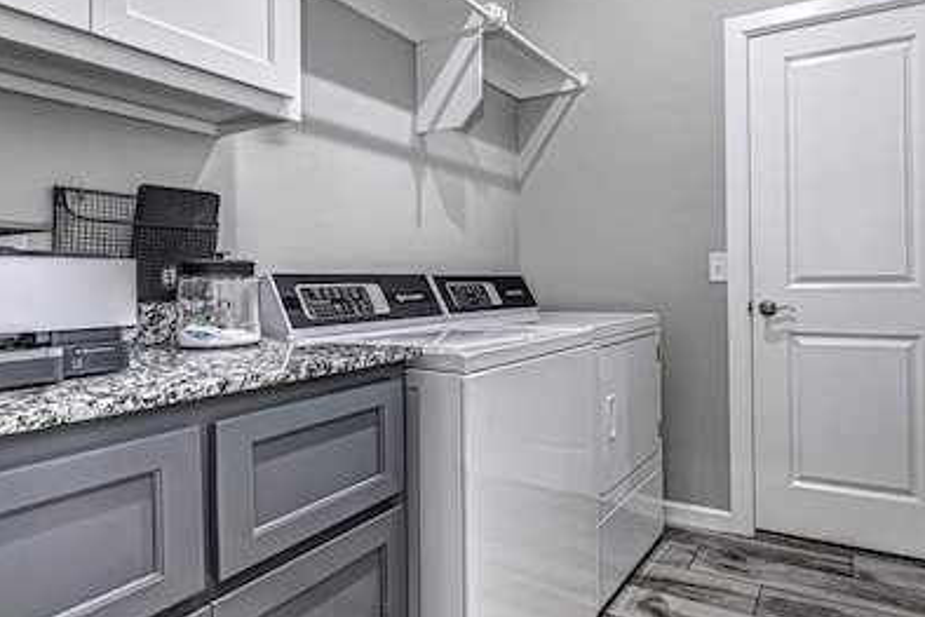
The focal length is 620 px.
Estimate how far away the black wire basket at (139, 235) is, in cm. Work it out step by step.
Endpoints: (51, 242), (218, 242)
Real span ≈ 36.3 cm
Span in pixels = 218 - 51 = 167 px
Distance = focal length · real span / span in pixels = 620 · 36.3 / 167 = 134.8 cm
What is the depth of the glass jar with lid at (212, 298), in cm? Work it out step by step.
Endpoints: (218, 259), (218, 349)
Real span ≈ 20.1 cm
Span in pixels = 349 - 259 = 90 px
Distance = focal length · real span / span in pixels = 620 · 20.1 / 90 = 138.5 cm
